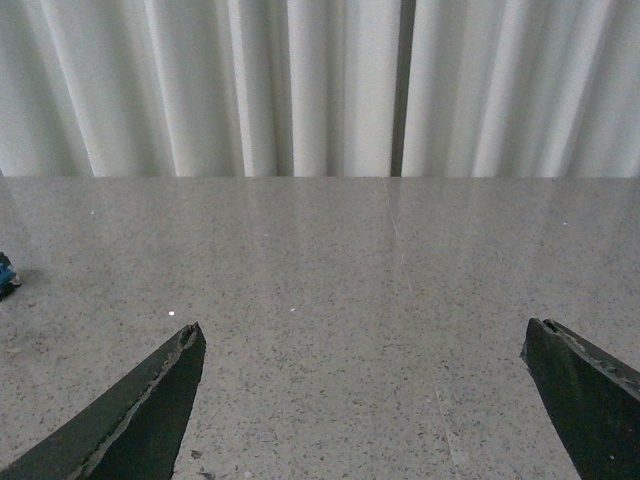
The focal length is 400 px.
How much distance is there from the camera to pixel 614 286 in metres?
0.385

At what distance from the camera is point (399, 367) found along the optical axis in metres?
0.298

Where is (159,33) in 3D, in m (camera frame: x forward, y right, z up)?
(0.561, -0.229, 0.300)

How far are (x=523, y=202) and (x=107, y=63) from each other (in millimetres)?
648

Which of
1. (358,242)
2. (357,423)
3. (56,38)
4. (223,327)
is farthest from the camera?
(56,38)

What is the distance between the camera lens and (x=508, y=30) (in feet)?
1.823

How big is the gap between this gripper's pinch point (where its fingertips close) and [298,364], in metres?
0.214

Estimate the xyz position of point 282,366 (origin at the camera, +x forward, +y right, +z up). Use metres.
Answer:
(0.300, -0.029, -0.092)

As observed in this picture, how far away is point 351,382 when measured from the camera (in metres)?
0.286

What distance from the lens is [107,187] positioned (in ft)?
2.008

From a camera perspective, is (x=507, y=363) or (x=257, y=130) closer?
(x=507, y=363)

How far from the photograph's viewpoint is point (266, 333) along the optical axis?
33.1cm

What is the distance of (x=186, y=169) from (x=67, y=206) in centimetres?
18.6

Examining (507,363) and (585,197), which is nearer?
(507,363)

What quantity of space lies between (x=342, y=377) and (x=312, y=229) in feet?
0.766

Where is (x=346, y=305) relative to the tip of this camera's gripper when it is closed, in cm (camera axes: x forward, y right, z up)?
(26.2, 1.6, -3.3)

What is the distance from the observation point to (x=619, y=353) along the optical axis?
0.310 meters

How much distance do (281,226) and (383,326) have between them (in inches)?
8.29

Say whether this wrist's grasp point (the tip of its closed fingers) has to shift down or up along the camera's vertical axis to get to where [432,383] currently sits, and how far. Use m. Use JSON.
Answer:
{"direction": "down", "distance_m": 0.077}

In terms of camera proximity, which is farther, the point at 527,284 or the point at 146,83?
the point at 146,83

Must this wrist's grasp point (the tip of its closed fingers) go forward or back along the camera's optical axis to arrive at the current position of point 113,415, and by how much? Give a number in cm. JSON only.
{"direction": "back", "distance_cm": 3.3}

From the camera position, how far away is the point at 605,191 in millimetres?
588

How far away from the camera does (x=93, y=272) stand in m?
0.412

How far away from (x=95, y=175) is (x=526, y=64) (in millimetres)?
707

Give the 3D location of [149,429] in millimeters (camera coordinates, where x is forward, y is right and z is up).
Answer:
(74, -32, -35)

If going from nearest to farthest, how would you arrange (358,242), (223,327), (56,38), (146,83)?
(223,327) → (358,242) → (56,38) → (146,83)

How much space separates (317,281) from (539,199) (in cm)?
37.2
